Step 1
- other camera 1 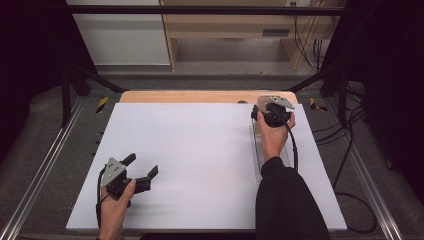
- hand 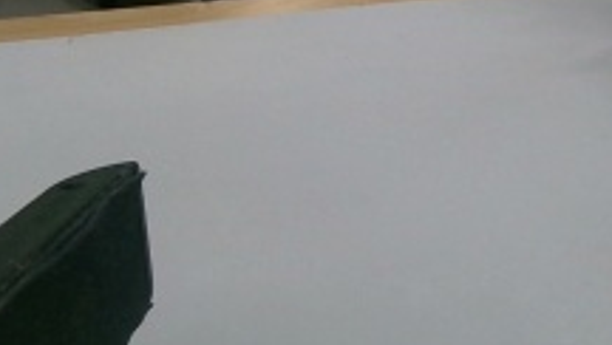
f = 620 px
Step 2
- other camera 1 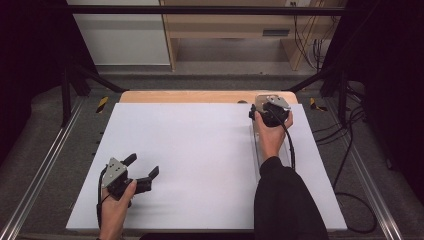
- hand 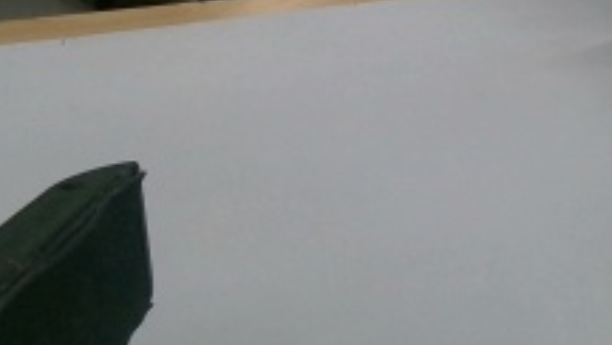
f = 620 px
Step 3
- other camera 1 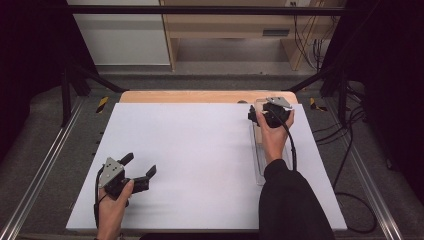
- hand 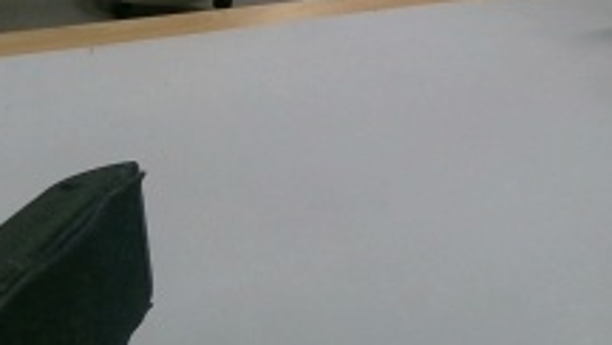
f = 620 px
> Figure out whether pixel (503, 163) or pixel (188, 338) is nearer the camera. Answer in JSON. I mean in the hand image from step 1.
{"value": "pixel (188, 338)"}
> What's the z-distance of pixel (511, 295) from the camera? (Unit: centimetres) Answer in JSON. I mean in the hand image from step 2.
{"value_cm": 21.9}
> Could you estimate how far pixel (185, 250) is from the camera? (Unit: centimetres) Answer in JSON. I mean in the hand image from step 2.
{"value_cm": 23.7}
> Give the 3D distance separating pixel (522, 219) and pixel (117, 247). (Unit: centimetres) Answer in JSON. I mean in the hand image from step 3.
{"value_cm": 21.1}
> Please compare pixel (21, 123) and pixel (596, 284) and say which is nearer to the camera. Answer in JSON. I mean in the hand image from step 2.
{"value": "pixel (596, 284)"}
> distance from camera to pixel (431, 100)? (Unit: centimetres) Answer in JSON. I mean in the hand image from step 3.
{"value_cm": 35.4}
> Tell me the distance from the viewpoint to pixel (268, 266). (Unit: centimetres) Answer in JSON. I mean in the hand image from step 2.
{"value_cm": 23.0}
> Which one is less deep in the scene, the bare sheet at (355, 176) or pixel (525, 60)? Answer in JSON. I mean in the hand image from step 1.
{"value": "bare sheet at (355, 176)"}
